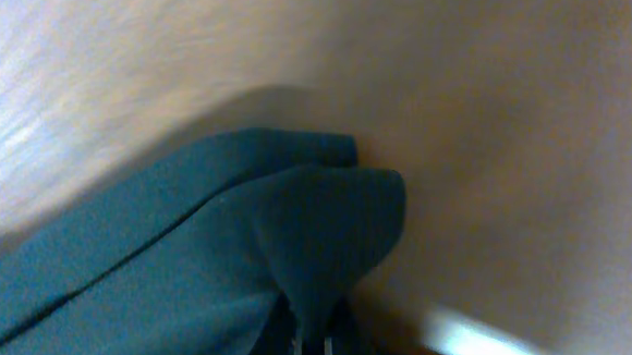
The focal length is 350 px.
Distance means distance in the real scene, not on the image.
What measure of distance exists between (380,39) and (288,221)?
5.3 cm

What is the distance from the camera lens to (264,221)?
9.9 cm

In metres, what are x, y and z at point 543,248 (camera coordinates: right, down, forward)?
(0.052, 0.016, 0.080)

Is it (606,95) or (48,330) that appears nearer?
(606,95)

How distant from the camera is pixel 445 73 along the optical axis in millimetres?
83

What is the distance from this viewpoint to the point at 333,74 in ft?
0.300

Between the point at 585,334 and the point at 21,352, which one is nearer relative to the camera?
the point at 585,334

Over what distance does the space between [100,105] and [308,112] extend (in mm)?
75

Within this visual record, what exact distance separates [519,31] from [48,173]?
0.157 m

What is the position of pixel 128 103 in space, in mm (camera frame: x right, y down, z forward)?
(-61, -24, 115)

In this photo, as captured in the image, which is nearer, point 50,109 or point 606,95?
point 606,95

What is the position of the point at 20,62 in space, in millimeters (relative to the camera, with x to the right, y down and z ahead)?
(-109, -42, 129)

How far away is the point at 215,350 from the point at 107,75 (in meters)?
0.096

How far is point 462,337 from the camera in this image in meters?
0.087

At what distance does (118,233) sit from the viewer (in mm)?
120

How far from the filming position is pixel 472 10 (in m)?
0.080

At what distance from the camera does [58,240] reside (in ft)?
0.423

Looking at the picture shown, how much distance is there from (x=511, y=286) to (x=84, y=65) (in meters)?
0.145

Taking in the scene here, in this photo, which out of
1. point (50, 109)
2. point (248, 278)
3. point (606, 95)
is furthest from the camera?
point (50, 109)

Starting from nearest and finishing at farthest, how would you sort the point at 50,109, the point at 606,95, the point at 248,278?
the point at 606,95 → the point at 248,278 → the point at 50,109

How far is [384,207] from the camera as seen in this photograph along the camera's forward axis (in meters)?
0.089

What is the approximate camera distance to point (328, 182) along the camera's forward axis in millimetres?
93

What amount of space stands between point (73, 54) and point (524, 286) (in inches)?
6.02
